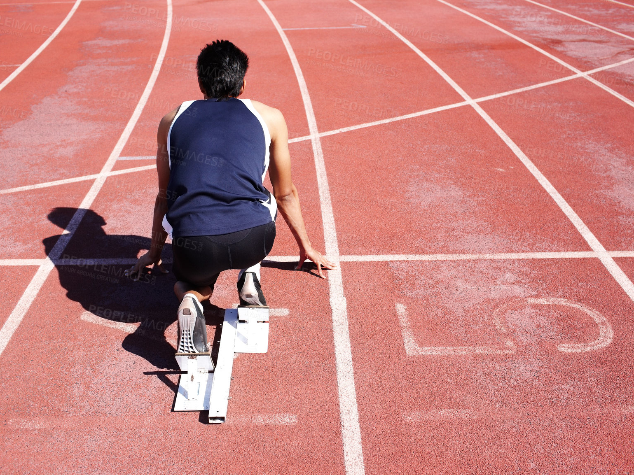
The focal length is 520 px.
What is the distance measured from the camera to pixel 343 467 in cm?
306

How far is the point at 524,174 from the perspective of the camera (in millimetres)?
6441

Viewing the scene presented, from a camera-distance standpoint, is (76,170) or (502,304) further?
(76,170)

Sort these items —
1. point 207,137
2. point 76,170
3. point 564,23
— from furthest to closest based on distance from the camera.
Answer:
point 564,23 > point 76,170 > point 207,137

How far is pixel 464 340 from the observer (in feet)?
13.1

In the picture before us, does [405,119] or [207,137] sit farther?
[405,119]

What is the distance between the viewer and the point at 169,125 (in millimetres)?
3147

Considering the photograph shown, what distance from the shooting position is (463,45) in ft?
37.8

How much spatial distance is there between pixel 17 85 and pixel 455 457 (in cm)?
950

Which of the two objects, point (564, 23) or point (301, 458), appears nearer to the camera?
point (301, 458)

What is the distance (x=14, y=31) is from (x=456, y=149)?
11.2 metres

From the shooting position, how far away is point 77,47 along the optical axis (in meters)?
11.3

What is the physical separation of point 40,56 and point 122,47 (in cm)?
163

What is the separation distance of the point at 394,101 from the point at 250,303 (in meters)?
5.90

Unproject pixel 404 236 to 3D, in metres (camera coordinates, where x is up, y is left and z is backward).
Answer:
(0.01, -0.88, -5.25)

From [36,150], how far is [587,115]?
8.07 metres

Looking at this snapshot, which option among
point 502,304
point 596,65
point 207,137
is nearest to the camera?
point 207,137

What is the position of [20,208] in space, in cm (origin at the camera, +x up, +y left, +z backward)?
(32, 325, -572)

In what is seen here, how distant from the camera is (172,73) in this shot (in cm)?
981

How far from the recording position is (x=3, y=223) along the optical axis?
5.45m

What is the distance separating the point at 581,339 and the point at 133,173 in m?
5.12

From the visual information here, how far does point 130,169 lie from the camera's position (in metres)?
6.46

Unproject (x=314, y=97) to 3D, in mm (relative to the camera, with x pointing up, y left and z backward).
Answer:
(2349, 35, -8773)
